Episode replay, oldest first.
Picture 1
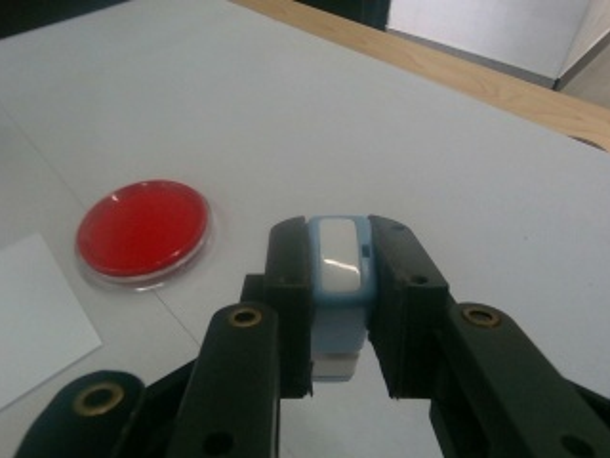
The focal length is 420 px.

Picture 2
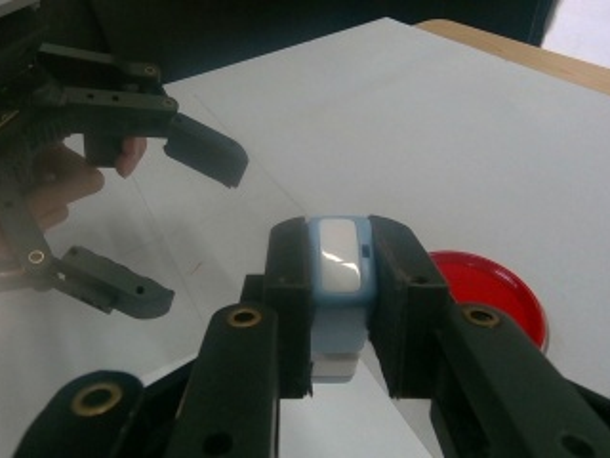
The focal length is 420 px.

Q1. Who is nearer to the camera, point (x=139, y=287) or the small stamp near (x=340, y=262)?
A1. small stamp near (x=340, y=262)

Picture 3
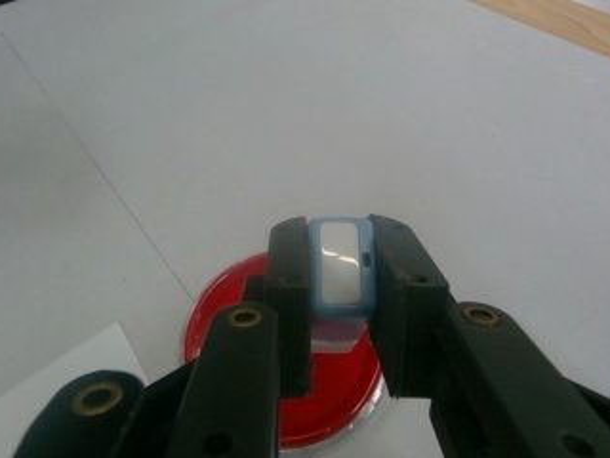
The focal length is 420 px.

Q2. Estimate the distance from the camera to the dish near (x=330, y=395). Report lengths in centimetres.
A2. 14.5

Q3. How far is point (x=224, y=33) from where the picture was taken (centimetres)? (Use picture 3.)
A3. 31.0

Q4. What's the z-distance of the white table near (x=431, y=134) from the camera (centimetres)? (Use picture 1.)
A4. 32.2

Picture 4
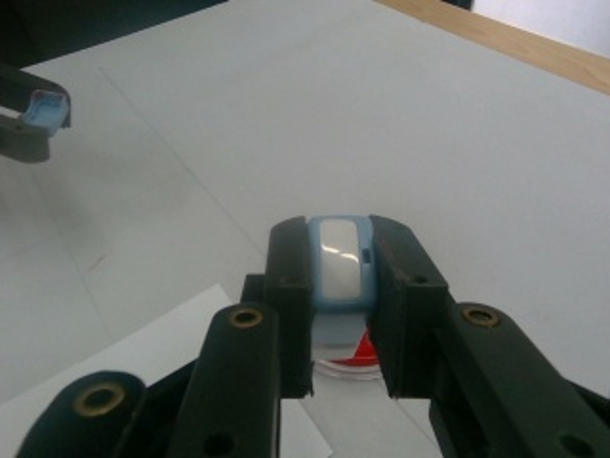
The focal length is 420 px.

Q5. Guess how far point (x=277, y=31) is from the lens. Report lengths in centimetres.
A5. 42.8

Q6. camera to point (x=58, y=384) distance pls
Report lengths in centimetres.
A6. 19.7

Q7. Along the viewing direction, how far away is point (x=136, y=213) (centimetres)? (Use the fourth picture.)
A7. 26.9

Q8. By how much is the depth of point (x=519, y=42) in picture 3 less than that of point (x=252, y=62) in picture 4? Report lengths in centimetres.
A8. 10.3

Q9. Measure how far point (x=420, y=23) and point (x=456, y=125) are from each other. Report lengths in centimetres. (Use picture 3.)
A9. 11.2

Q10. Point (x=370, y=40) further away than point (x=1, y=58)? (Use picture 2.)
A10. yes

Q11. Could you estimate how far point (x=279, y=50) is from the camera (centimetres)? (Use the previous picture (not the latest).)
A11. 29.3

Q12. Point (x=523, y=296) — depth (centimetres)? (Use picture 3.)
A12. 17.7

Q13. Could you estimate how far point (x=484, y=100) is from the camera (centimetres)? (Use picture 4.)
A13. 33.1

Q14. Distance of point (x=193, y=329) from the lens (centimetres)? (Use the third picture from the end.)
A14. 22.4

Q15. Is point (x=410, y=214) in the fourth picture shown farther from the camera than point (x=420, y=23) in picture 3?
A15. no

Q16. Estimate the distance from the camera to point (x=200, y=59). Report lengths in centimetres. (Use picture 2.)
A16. 108.8

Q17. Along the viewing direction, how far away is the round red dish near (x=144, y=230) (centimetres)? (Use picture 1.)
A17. 24.3

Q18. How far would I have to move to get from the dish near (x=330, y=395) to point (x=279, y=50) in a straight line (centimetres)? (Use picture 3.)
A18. 23.9

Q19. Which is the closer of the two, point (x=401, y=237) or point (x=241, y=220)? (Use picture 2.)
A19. point (x=401, y=237)

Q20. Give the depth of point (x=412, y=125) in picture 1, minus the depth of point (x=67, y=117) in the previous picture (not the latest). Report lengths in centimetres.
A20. 7.1

